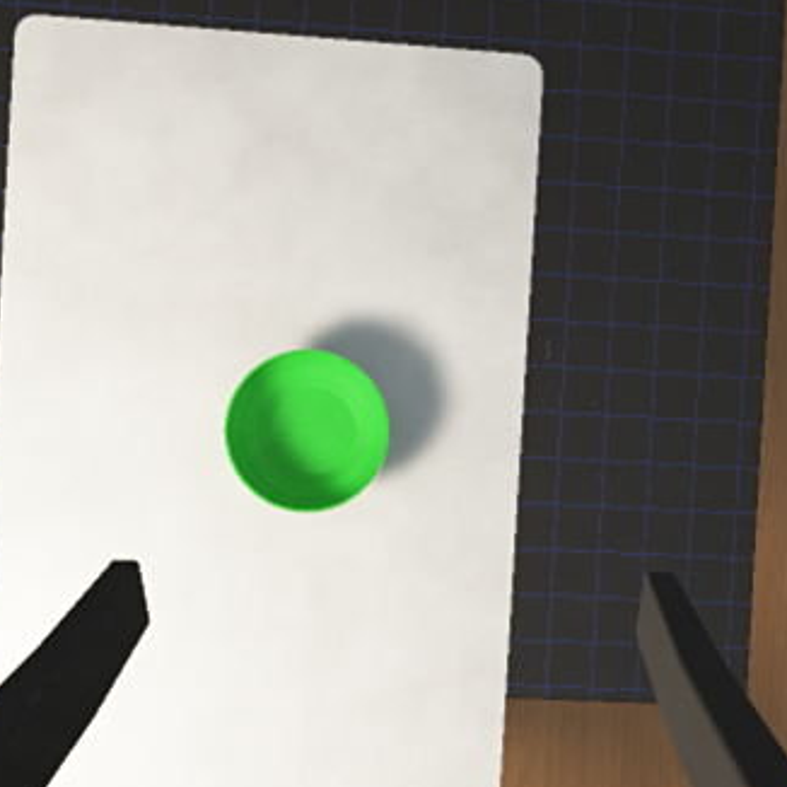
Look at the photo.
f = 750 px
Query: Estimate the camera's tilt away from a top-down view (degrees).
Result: 3
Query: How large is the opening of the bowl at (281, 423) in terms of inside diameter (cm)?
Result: 8.9
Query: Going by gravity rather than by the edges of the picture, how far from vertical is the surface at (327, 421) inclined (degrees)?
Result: 90
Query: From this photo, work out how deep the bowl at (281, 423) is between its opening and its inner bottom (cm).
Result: 2.5
